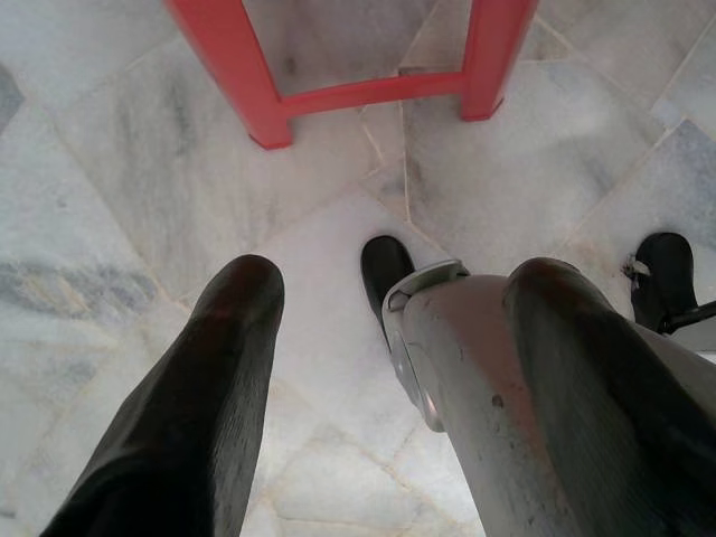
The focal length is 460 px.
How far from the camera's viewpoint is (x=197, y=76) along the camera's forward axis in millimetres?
620

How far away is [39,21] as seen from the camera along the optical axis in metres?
0.630

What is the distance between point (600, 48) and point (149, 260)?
0.687 metres

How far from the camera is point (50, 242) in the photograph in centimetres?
65.1

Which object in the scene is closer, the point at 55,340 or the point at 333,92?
the point at 333,92

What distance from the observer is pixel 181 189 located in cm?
63.2

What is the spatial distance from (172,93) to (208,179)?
13.0 centimetres

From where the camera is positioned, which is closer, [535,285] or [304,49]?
[535,285]

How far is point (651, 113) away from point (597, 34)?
129 mm

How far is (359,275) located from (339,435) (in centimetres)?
23.2

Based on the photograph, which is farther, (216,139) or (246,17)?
(216,139)

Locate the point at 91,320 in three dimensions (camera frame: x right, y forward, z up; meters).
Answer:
(-0.396, 0.655, -0.074)

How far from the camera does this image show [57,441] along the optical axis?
0.673m

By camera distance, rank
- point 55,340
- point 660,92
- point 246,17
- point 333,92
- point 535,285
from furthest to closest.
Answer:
point 55,340 > point 660,92 > point 333,92 > point 246,17 > point 535,285

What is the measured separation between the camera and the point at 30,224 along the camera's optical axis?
0.651m

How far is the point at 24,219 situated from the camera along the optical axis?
652 millimetres

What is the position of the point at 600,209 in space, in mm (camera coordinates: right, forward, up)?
(325, 610, 82)

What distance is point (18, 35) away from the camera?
63.4 cm

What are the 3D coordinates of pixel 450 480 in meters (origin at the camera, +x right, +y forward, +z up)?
(0.127, 0.639, -0.300)

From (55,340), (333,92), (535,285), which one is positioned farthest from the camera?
(55,340)

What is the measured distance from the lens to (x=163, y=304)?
64.6 cm

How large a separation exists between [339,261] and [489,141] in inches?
10.31

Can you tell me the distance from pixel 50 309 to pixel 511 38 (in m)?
0.699
